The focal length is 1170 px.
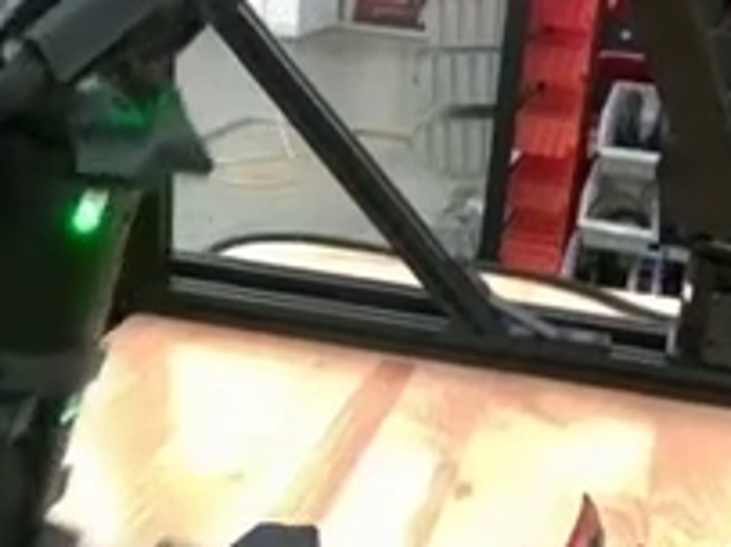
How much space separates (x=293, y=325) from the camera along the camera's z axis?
709 millimetres

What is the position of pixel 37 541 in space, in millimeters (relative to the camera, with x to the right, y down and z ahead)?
(-85, 70, 302)

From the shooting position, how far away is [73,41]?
26.6cm

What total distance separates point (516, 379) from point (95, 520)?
0.875 feet

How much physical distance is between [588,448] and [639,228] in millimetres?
1771

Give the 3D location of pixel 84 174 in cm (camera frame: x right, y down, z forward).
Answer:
(-6.5, -2.3, 27.5)

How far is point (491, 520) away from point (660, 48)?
23.3 centimetres

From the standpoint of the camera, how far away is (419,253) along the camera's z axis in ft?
2.245

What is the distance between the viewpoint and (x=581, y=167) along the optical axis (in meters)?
2.469

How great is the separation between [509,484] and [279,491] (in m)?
0.110

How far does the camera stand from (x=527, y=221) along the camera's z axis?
8.507 feet

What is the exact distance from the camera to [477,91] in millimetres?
2660

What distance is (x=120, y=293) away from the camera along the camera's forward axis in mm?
726

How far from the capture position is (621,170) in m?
2.266

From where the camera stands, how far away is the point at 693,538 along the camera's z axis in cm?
51.4

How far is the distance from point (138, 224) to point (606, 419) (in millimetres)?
307

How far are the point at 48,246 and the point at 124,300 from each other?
454mm

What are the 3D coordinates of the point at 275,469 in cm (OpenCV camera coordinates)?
(-4.2, 9.4, 55.1)
